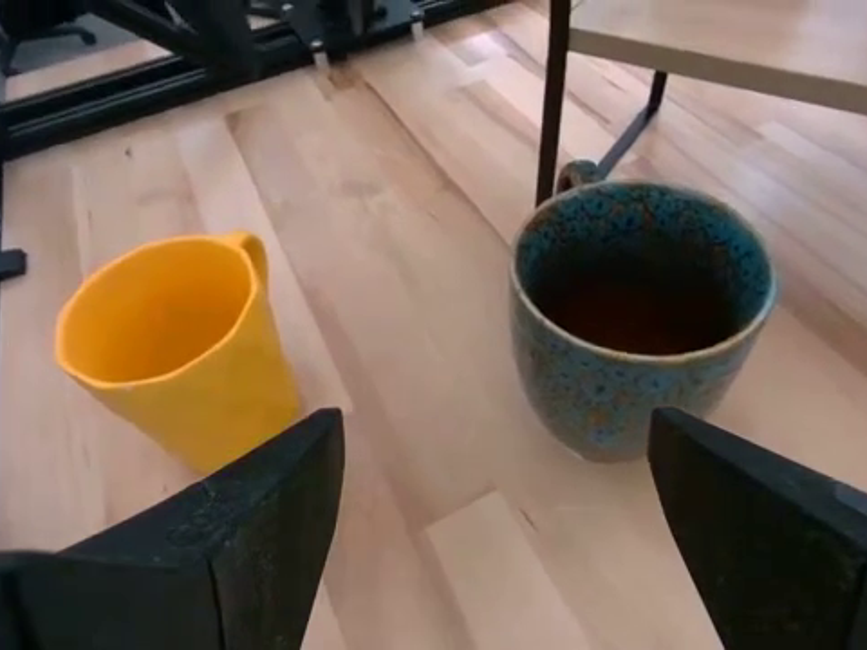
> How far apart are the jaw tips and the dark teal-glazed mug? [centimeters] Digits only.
20.2
